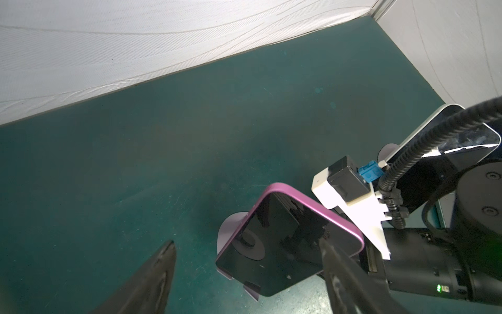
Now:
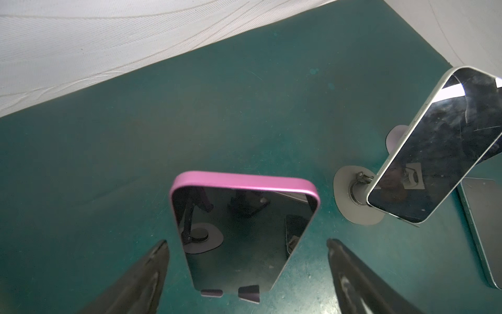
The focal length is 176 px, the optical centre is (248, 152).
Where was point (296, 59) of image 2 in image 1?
[303, 77]
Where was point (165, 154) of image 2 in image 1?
[186, 160]
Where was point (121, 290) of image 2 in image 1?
on the gripper
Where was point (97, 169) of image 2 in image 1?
[123, 172]
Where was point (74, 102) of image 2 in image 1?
[99, 107]
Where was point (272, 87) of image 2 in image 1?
[281, 103]
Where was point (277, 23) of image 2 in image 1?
[286, 41]
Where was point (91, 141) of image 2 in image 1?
[117, 145]
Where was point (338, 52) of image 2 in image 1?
[340, 73]
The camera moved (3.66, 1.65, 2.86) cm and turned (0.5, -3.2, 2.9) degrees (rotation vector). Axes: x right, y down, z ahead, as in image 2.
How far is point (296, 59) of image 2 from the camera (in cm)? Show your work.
Same point in image 1: (303, 77)
Lens distortion: small, but non-square pixels can throw off triangulation
Depth ~ 34.0 cm
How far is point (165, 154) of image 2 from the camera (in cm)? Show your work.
Same point in image 1: (186, 160)
Lens distortion: small
Without the rotation = (186, 160) rotated by (-0.5, 3.2, -2.9) degrees = (197, 164)
Disparity in x = 197 - 165 = 32 px
Pixels from centre = 197 - 248 = -51 px
Depth = (focal length * move right - pixels from centre * move ahead) / disparity = (176 * 3.66 - (-51) * 2.86) / 32 = (644.16 - (-145.86)) / 32 = 790.02 / 32 = 24.7 cm
